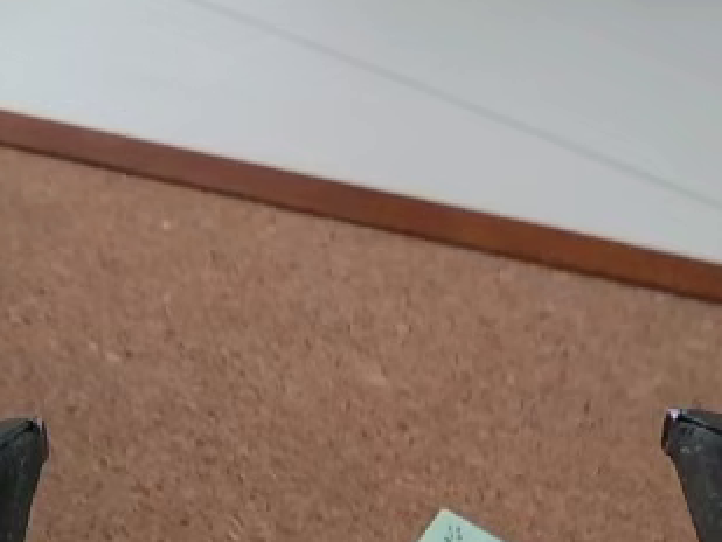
depth at the surface at (681, 143):
36 centimeters.
depth at the surface at (293, 524):
20 centimeters.
depth at the surface at (153, 22):
41 centimeters.
depth at the surface at (440, 204):
29 centimeters.
depth at the surface at (627, 148):
36 centimeters.
depth at the surface at (379, 323):
25 centimeters.
